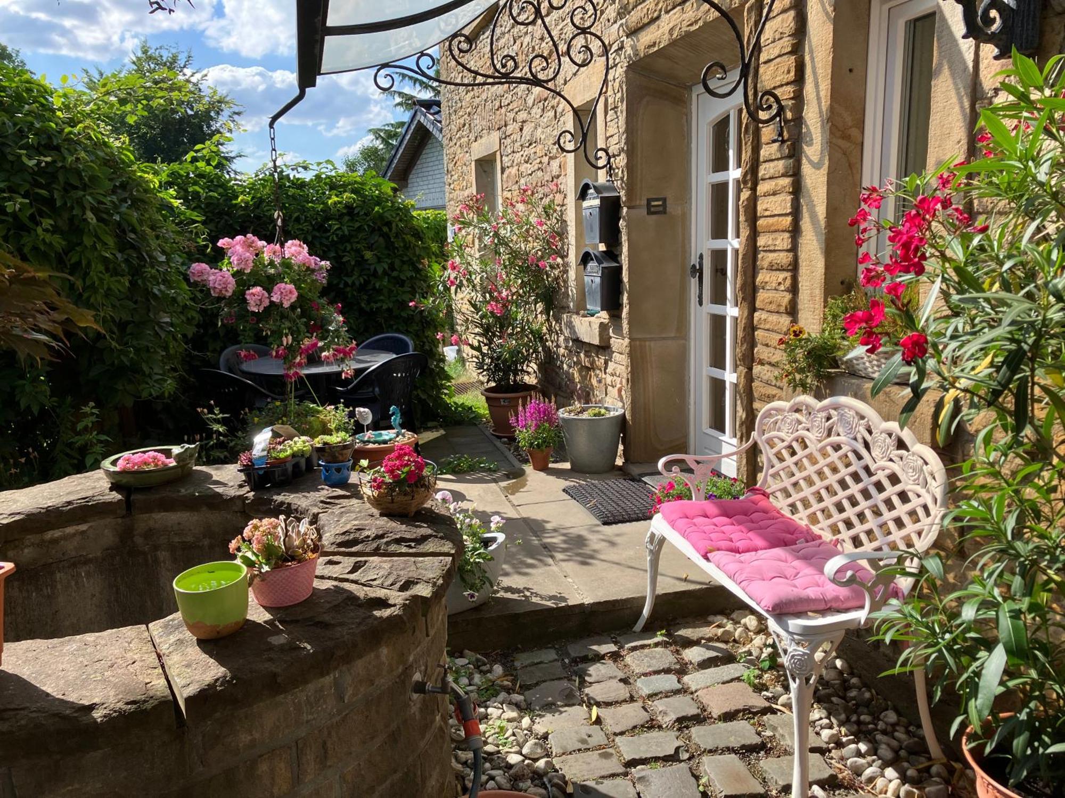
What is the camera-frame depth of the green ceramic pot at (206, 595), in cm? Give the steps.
Edges: (210, 562), (210, 639)
Physical span parallel to the image plane ≈ 17.8 cm
Apparent span = 639 − 562 = 77 px
Focal length ≈ 800 px
Depth = focal length × physical span / apparent span = 800 × 17.8 / 77 = 184.9 cm
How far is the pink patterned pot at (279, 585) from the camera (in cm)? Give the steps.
Edges: (249, 588), (317, 568)
Physical span parallel to the image plane ≈ 17.8 cm
Apparent span = √((317 − 249)² + (588 − 568)²) = 71 px
Depth = focal length × physical span / apparent span = 800 × 17.8 / 71 = 200.6 cm
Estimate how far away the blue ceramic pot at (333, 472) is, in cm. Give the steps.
Edges: (320, 474), (350, 474)
Physical span parallel to the image plane ≈ 11.8 cm
Apparent span = 350 − 320 = 30 px
Depth = focal length × physical span / apparent span = 800 × 11.8 / 30 = 314.7 cm
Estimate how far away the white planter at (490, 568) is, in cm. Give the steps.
Edges: (500, 532), (457, 613)
Physical span parallel to the image plane ≈ 40.4 cm
Apparent span = √((500 − 457)² + (613 − 532)²) = 92 px
Depth = focal length × physical span / apparent span = 800 × 40.4 / 92 = 351.3 cm
